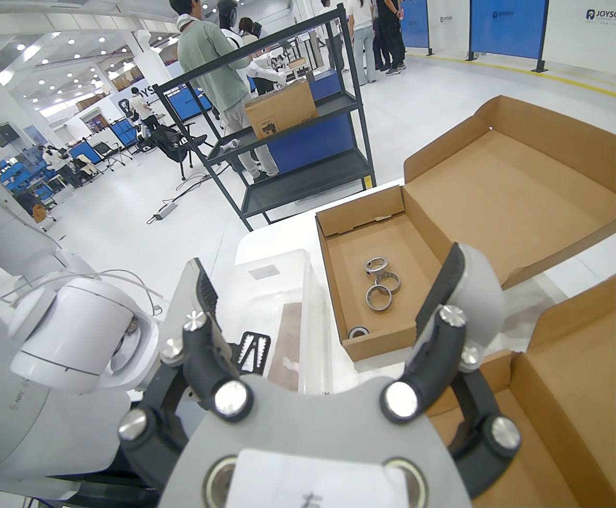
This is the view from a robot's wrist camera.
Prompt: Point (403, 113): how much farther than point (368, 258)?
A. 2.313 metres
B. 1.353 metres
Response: A

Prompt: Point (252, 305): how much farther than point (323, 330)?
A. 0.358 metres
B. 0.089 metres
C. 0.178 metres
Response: B

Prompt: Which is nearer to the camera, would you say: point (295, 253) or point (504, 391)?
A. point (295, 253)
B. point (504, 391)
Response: B

